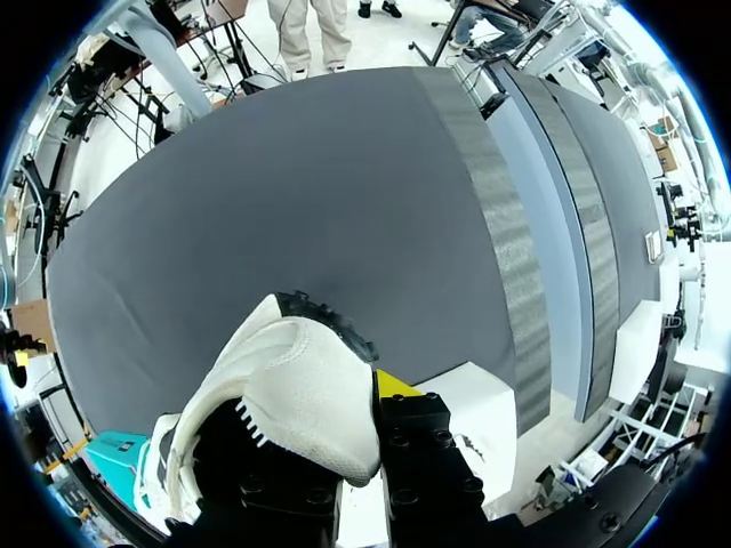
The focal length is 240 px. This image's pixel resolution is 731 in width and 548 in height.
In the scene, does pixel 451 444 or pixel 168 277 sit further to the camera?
pixel 168 277

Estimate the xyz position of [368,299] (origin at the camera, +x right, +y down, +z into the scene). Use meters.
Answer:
(0.008, 0.032, 0.398)

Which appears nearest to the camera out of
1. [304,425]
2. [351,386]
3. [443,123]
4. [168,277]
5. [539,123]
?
[304,425]

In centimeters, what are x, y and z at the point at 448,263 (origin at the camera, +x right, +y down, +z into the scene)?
(15.1, -3.0, 41.2)

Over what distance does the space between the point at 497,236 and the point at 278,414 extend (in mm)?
482

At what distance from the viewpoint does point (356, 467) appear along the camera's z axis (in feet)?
0.198

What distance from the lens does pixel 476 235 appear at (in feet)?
1.371

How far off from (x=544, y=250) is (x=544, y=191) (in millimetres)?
204

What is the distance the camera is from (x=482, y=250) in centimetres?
41.9

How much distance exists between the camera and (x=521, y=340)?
1.413 ft

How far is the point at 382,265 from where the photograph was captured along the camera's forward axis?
0.401 metres

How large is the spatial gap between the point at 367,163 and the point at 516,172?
61.2 cm

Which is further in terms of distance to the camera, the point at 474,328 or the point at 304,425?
the point at 474,328

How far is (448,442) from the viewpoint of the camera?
65 mm

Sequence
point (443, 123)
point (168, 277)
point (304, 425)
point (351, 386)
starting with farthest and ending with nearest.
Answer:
point (443, 123) → point (168, 277) → point (351, 386) → point (304, 425)

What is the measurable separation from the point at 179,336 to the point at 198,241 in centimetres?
18.9

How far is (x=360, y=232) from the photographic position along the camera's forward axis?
397mm

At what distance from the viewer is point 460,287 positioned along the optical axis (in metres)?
0.414

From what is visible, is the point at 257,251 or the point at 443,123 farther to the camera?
the point at 443,123

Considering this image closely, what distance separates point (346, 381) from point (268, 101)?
1.787ft

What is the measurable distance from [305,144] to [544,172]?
27.01 inches

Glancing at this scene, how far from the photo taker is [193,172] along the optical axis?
363 mm

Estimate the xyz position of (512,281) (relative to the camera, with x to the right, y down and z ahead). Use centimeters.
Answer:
(30.4, 0.3, 42.6)
